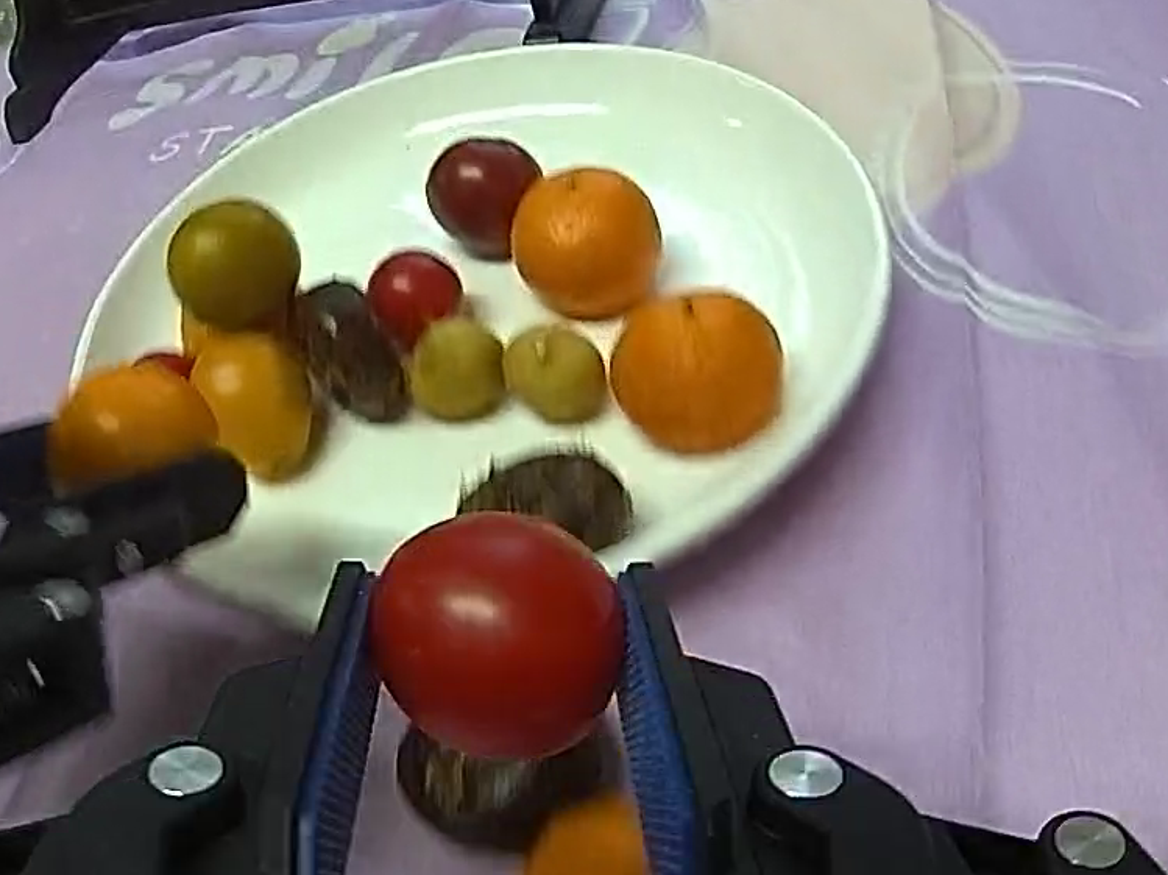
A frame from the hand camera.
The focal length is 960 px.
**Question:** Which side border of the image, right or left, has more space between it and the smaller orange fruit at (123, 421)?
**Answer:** right

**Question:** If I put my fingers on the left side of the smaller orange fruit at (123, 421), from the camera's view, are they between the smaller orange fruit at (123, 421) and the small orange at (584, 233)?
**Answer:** no

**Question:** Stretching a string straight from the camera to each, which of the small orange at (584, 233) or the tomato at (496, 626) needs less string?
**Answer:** the tomato

